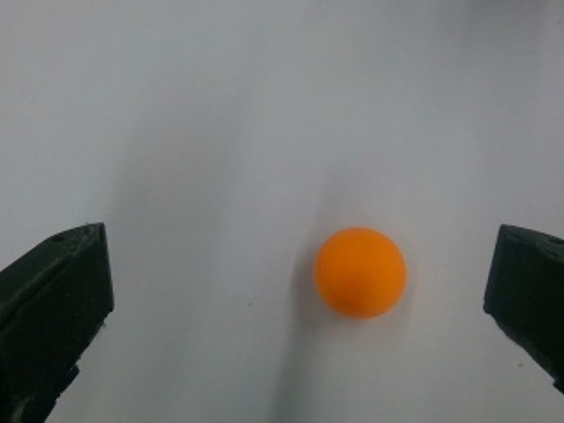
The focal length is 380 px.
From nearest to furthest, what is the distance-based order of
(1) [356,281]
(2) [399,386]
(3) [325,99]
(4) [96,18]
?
(1) [356,281] → (2) [399,386] → (3) [325,99] → (4) [96,18]

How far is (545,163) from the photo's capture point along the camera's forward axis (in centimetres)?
20.2

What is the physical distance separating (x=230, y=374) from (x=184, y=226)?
8.1 cm

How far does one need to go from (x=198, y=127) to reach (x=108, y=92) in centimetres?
6.8

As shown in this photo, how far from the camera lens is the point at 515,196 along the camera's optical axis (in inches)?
7.82

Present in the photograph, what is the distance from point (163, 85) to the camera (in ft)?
0.777

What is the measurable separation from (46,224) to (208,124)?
113mm

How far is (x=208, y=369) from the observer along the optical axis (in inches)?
7.49

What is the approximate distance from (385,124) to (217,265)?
0.396 feet

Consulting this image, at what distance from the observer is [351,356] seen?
186 mm

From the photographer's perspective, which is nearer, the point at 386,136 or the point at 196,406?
the point at 196,406

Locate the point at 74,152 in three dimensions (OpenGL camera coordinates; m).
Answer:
(-0.128, 0.037, -0.230)

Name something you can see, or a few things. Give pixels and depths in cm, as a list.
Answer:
- ball [360,270]: 15.9 cm

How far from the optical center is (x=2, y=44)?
10.17 inches

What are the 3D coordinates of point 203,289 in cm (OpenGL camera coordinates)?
(-4.2, -4.1, -20.1)

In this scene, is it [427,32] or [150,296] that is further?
[427,32]

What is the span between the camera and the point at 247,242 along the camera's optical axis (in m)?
0.206

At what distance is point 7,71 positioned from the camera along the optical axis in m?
0.252
